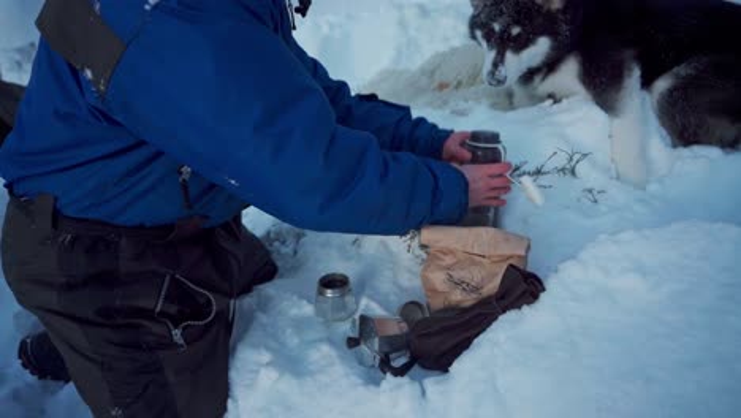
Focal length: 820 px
To fit around the black thermos flask, the fingers should spread 0.07 meters.
The camera is separated from the black thermos flask by 1.79 meters.
The depth of the brown paper bag is 1.67 meters.
